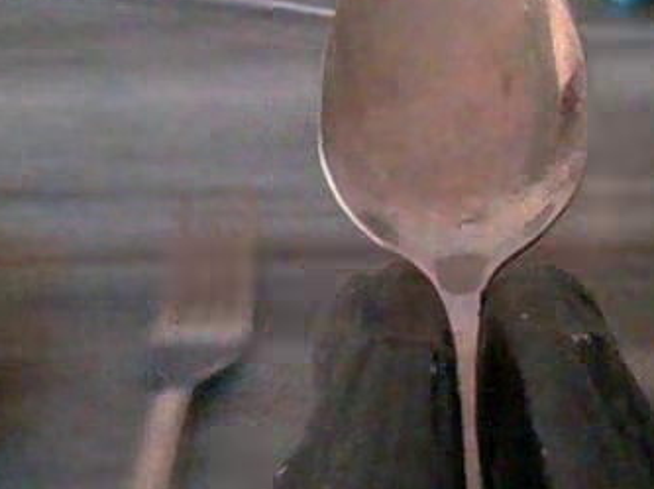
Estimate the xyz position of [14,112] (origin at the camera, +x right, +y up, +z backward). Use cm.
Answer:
(-11.7, 5.0, -31.0)

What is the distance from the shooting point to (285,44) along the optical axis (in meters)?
0.349

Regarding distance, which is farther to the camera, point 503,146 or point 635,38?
point 635,38

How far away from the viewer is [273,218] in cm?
23.5

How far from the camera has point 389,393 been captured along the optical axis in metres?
0.069

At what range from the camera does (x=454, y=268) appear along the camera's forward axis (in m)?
0.115

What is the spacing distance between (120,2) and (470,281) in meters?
0.341

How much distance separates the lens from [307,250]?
8.70 inches

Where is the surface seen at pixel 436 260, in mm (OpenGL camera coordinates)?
(17, -2, -117)

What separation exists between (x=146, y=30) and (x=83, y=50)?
3.0 cm

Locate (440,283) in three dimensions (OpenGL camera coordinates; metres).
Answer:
(0.016, -0.006, -0.113)

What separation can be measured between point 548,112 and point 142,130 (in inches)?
7.75

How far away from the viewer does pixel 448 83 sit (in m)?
0.123

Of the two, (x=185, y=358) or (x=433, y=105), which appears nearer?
(x=433, y=105)

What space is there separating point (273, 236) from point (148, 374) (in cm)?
5.8

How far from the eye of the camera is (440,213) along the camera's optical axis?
0.397 feet

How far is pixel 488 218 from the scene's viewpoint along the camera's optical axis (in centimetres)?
11.9

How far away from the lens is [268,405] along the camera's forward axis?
0.177m

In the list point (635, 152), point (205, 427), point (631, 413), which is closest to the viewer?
point (631, 413)

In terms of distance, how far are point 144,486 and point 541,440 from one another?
11.3cm

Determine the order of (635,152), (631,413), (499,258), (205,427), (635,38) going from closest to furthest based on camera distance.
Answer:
(631,413), (499,258), (205,427), (635,152), (635,38)

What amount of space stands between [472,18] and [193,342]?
107 millimetres

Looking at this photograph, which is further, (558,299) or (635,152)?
(635,152)
